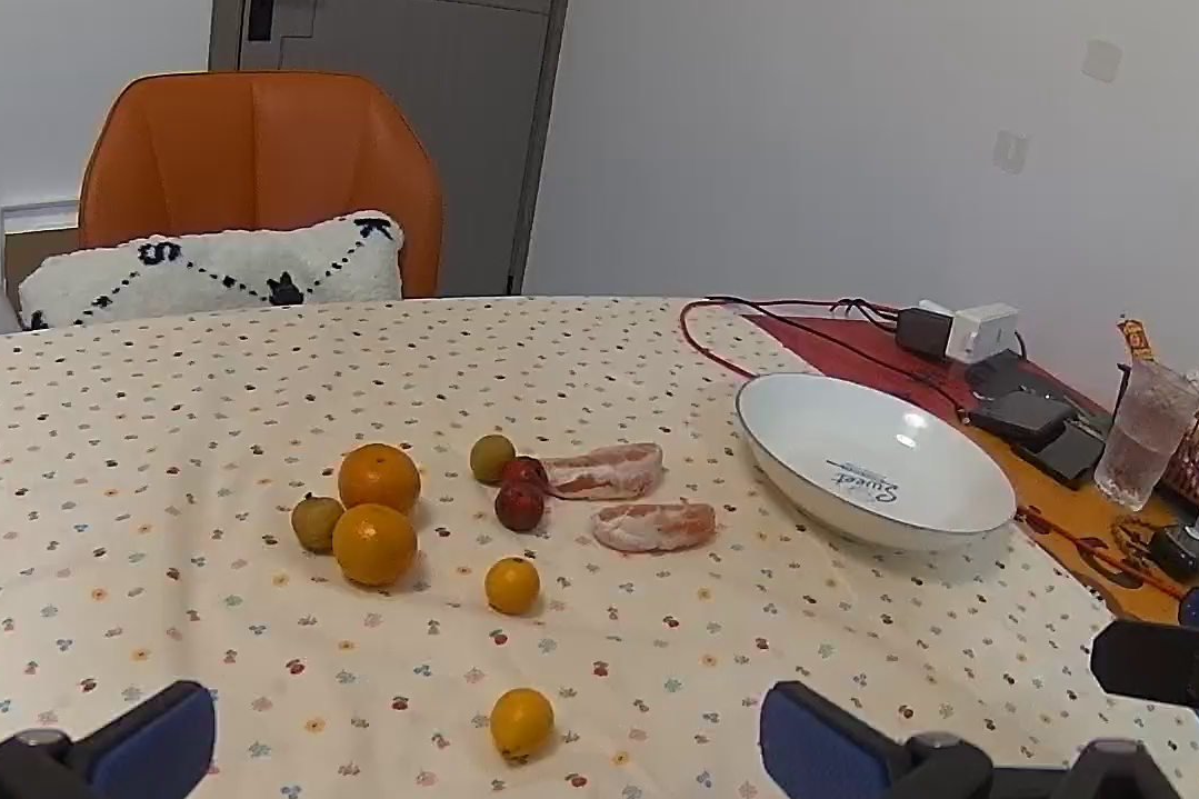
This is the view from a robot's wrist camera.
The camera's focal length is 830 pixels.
Suppose the small orange at pixel (376, 539) and a cup placed at the exact middle of the image trade positions. Which way does the cup travel, left or right?
left
If this photo were rotated 180 degrees, would the white bowl at pixel (863, 459) end up left of centre?
yes
